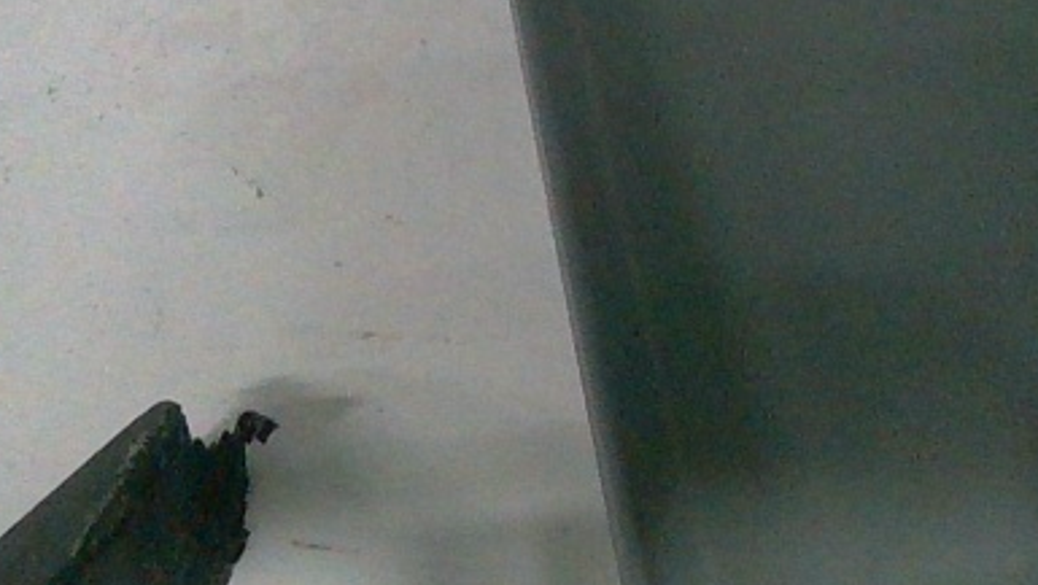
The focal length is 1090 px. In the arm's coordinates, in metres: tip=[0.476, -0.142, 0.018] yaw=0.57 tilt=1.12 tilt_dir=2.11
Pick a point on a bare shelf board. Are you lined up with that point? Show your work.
Bare shelf board: pixel (66, 60)
Going straight down, the gripper lands at: (619, 436)
Error right in the picture ≈ -0.062 m
Error up in the picture ≈ 0.047 m
Picture right, in the arm's axes = (cos(yaw), sin(yaw)) = (cos(0.57), sin(0.57)) = (0.842, 0.540)
Picture up, in the arm's axes = (-sin(yaw), cos(yaw)) = (-0.540, 0.842)
Move = error right · picture right + error up · picture up = -0.062 · (0.842, 0.540) + 0.047 · (-0.540, 0.842) = (-0.078, 0.006) m
New position = tip + move = (0.476, -0.142) + (-0.078, 0.006) = (0.398, -0.136) m
Length of the move = √((-0.078)² + 0.006²) = 0.078 m
Lined up (within 0.02 m)? 0.078 ≥ 0.02, so no
